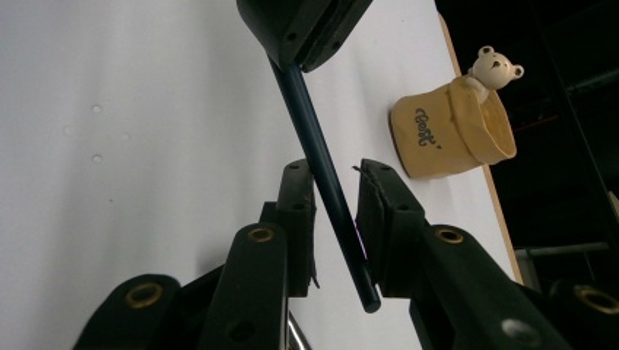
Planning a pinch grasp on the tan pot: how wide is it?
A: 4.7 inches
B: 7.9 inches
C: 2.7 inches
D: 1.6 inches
C
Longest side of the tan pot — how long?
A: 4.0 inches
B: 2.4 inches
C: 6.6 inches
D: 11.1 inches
A
